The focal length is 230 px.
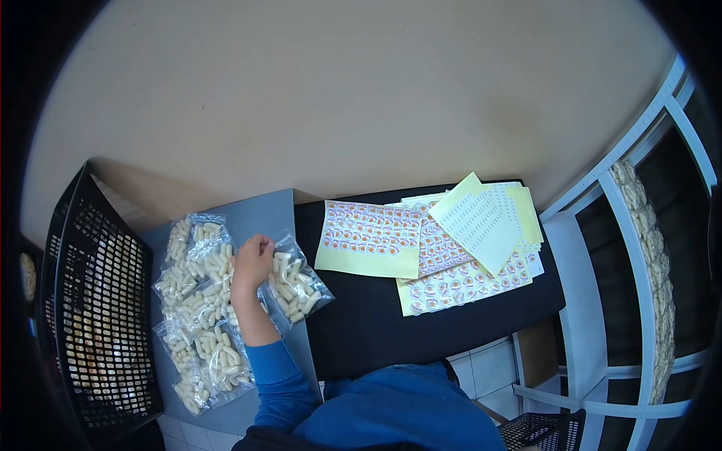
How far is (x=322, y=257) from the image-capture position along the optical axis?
1.559 feet

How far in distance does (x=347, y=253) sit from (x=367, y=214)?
0.094 meters

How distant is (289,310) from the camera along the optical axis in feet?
1.170

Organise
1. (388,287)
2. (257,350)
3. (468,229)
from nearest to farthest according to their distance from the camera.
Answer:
(257,350)
(388,287)
(468,229)

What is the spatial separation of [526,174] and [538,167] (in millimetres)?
56

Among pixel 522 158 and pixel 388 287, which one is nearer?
pixel 388 287

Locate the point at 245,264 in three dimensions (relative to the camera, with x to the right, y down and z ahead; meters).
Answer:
(-0.181, 0.039, 0.291)

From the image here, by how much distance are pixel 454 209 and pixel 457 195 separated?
38 millimetres

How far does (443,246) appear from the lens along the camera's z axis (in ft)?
1.594

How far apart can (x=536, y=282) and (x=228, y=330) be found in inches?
26.48

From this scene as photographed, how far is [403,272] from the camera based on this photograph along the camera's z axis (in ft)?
1.446

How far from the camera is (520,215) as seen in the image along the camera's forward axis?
524 mm

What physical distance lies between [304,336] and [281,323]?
0.150 feet

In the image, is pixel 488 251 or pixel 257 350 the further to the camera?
pixel 488 251

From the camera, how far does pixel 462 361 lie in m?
1.164

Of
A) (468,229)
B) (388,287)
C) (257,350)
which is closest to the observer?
(257,350)

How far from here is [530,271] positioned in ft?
1.532

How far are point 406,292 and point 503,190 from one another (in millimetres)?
374

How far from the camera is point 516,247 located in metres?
0.491

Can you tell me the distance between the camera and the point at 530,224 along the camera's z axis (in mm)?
517

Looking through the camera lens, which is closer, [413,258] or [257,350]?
[257,350]

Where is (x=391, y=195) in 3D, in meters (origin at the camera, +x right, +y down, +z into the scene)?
(0.042, -0.100, 0.544)

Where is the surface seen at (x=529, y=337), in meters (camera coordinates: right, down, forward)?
(0.829, 0.536, 0.944)
